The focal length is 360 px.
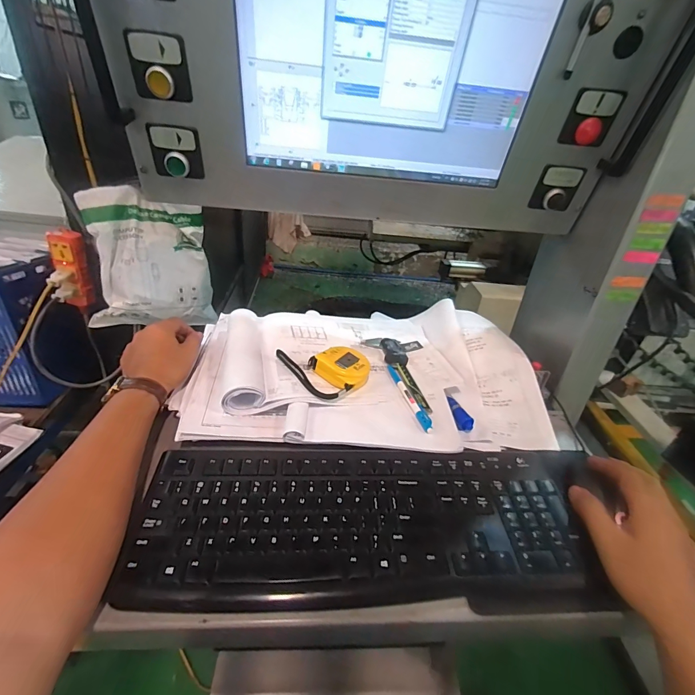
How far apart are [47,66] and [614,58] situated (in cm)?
86.2

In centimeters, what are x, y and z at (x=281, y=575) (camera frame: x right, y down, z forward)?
(-5.9, 20.1, 32.1)

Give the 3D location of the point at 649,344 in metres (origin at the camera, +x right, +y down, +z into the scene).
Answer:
(1.519, -0.016, 1.830)

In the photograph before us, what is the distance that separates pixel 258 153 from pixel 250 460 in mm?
379

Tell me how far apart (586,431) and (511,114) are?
4.344 feet

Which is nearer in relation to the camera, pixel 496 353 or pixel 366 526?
pixel 366 526

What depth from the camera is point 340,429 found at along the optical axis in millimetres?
443

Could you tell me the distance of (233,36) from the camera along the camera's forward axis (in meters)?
0.39

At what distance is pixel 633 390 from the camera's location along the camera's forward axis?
1.15 m

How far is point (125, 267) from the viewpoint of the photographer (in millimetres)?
670

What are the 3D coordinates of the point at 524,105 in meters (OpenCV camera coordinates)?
(0.217, -0.296, 0.446)

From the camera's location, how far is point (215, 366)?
53.2 cm

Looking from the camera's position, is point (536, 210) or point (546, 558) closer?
point (546, 558)

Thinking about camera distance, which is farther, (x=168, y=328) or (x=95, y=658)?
(x=95, y=658)

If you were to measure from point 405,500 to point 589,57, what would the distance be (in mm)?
529

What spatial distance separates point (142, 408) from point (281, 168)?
34.5 centimetres

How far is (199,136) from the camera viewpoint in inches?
17.44

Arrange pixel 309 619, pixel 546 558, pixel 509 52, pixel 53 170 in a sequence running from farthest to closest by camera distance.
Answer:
pixel 53 170, pixel 509 52, pixel 546 558, pixel 309 619

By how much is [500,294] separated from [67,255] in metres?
1.43

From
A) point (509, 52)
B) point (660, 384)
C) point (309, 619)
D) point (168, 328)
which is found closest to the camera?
point (309, 619)

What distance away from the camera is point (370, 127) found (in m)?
0.46

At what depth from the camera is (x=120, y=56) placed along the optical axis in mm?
388

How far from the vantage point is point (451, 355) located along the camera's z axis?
0.61 m
